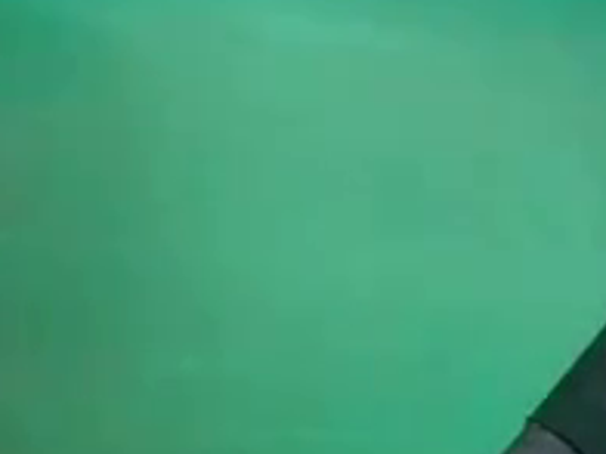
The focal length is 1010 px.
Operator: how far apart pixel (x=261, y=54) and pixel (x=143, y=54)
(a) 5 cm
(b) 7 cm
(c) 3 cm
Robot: (c)
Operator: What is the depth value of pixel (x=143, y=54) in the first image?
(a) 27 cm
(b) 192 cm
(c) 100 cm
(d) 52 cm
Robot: (a)
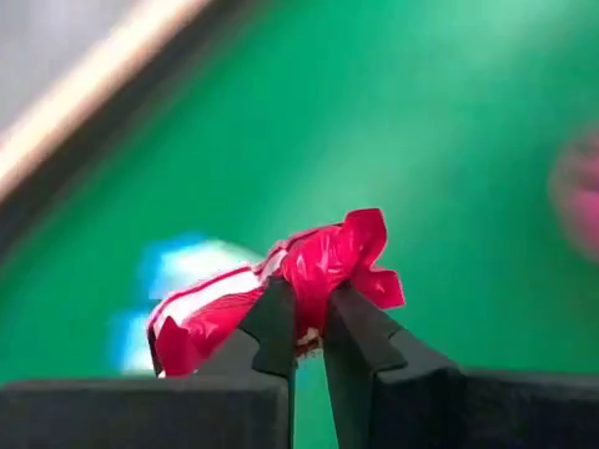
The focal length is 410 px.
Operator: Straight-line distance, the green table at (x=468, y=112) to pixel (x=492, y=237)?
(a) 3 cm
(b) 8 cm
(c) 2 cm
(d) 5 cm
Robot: (b)
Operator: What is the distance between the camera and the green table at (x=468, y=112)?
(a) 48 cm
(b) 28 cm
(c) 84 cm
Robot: (b)
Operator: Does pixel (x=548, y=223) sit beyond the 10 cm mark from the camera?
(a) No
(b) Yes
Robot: (b)
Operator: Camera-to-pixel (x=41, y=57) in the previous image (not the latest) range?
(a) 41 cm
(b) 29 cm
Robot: (b)
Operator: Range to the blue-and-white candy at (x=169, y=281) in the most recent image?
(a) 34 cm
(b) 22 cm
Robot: (b)
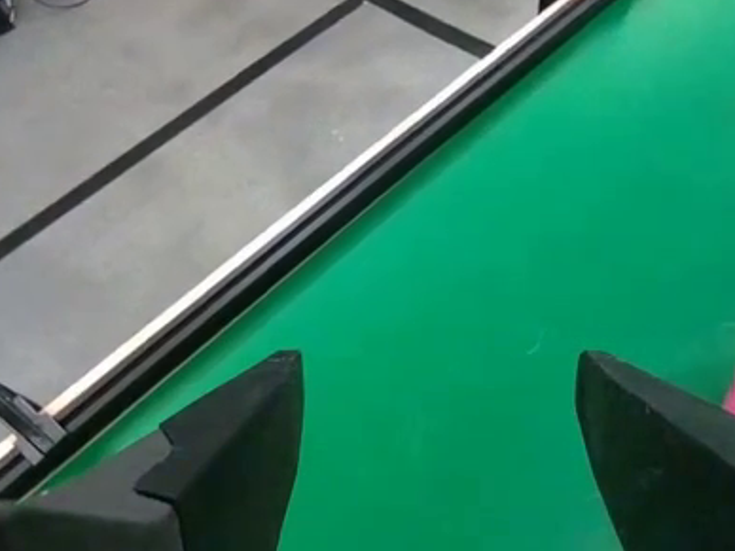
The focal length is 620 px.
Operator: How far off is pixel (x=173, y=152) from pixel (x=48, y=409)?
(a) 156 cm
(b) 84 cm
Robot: (a)
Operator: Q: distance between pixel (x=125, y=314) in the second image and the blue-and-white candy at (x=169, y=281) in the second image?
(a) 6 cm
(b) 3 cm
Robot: (b)
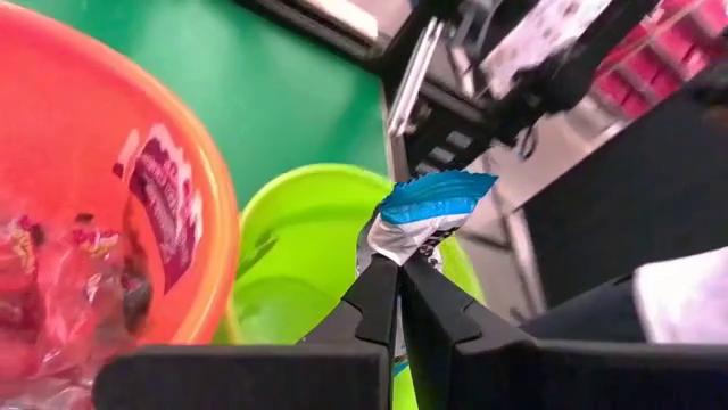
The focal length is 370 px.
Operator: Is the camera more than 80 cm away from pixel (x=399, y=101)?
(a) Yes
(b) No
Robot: (b)
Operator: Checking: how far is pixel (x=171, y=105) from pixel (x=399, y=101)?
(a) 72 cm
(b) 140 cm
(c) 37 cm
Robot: (c)
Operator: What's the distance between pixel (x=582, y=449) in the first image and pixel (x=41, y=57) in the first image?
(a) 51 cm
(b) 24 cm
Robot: (b)
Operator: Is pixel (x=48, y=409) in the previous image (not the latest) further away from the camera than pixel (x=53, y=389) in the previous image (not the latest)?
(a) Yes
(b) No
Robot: (b)
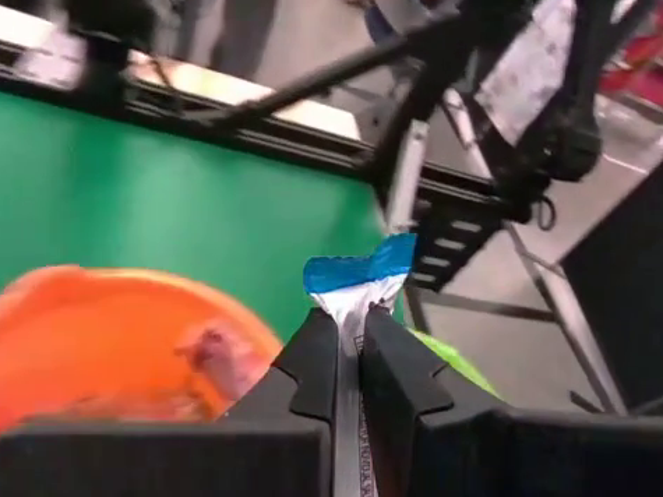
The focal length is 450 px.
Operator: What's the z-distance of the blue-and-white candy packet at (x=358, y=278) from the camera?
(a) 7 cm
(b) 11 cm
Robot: (b)
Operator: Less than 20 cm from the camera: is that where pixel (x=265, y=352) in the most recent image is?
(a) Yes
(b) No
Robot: (b)
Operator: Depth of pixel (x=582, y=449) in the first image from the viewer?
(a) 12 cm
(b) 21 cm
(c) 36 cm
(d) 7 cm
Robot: (d)
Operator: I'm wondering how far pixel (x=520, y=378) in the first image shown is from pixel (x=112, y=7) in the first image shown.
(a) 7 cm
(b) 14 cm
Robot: (b)
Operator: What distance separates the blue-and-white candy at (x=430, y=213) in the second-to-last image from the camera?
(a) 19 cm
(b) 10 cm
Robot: (b)
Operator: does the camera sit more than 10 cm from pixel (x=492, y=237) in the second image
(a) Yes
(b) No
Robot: (a)
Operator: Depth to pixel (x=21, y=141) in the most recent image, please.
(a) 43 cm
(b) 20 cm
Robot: (a)
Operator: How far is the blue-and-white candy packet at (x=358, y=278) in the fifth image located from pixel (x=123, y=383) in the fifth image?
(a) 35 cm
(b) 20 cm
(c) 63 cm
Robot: (b)
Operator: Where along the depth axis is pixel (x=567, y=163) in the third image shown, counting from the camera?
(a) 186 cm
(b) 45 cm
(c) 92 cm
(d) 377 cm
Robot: (b)
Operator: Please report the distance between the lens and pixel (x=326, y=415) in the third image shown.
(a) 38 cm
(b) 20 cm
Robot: (a)
